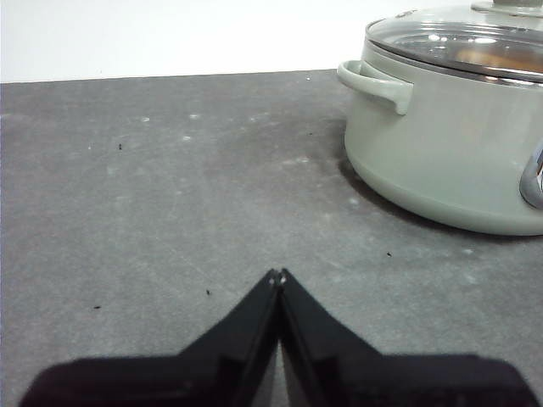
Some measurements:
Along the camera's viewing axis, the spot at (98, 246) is 30.9 centimeters out.
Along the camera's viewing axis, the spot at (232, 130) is 50.8 centimeters out.
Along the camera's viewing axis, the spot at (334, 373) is 5.8 centimeters out.
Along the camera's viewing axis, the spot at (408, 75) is 29.3 centimeters out.
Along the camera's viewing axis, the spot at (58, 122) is 50.6 centimeters out.
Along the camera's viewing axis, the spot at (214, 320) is 25.4 centimeters out.
